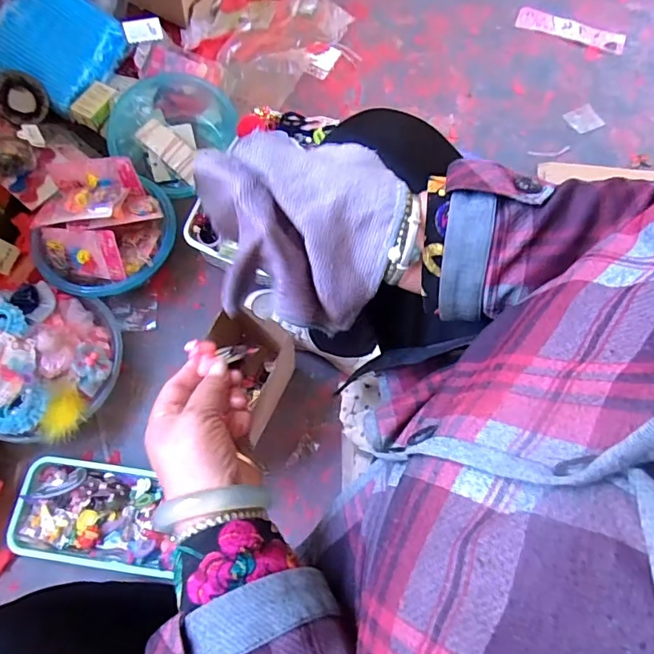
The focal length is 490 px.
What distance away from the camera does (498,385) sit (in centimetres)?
22.0

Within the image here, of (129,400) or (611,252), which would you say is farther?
(129,400)

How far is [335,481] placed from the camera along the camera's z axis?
0.75 m

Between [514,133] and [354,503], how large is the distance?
89.1 centimetres

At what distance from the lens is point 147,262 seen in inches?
30.10

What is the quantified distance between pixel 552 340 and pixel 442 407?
0.06 metres

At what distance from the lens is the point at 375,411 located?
1.089 ft

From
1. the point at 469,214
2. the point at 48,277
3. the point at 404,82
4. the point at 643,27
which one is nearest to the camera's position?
the point at 469,214

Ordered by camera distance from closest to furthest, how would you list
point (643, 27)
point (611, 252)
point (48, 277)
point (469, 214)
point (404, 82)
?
1. point (611, 252)
2. point (469, 214)
3. point (48, 277)
4. point (404, 82)
5. point (643, 27)

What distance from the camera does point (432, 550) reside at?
0.19m

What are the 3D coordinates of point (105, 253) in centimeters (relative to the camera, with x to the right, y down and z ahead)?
(-33.8, -11.2, 74.4)

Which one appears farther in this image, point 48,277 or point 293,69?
point 293,69

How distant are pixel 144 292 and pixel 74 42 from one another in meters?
0.52

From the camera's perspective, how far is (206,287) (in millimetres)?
888

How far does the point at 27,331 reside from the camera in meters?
0.68

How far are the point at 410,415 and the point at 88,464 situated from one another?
1.858 ft

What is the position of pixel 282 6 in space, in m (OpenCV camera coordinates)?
(-0.100, -0.714, 1.088)

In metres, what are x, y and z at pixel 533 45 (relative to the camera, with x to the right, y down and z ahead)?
(0.458, -0.625, 1.087)

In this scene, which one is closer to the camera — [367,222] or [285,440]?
[367,222]

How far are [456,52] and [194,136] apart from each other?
59.4cm

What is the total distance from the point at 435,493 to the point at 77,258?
724 mm

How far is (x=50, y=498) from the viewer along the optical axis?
0.69 metres

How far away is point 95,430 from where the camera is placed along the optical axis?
76.3 centimetres
